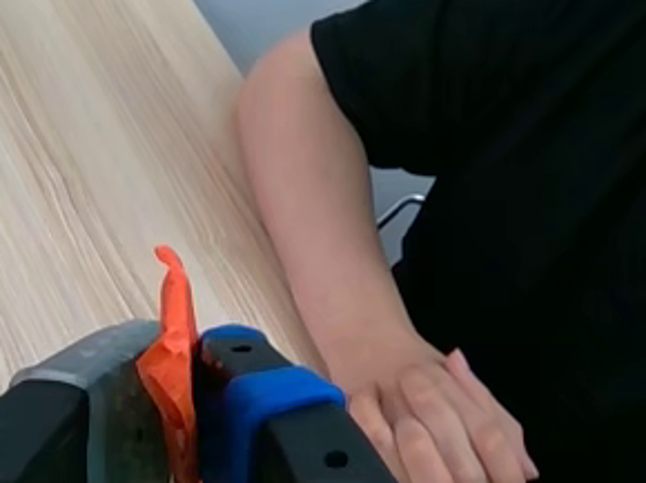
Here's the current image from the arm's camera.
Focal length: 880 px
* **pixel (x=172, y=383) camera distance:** 11.2 cm
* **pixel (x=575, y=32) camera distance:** 59.3 cm
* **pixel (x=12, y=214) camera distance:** 52.1 cm
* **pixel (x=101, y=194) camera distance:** 57.2 cm
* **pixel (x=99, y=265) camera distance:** 52.9 cm
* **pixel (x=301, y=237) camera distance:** 59.9 cm
